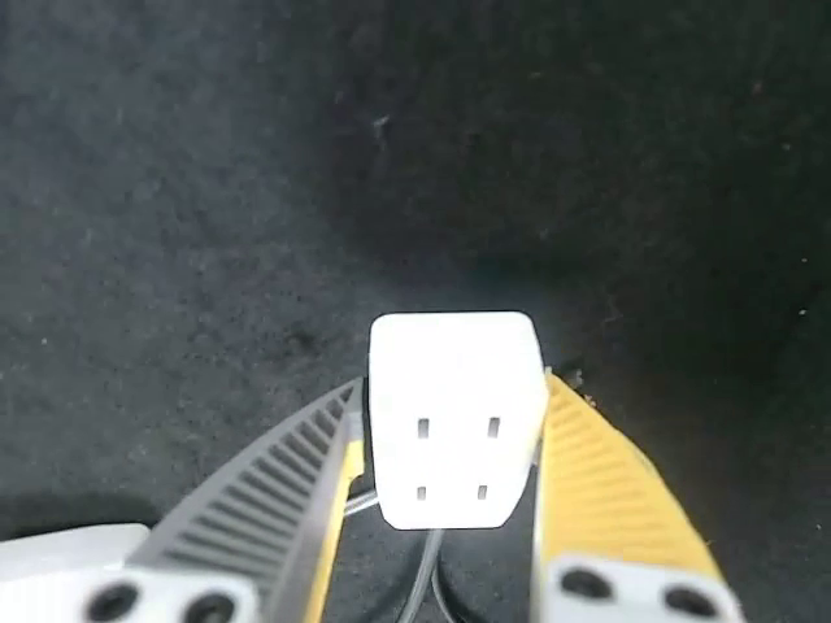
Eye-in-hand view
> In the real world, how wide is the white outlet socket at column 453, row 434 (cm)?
It's about 3.1 centimeters across.
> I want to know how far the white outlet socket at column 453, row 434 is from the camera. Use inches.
The camera is 4.3 inches from the white outlet socket at column 453, row 434.
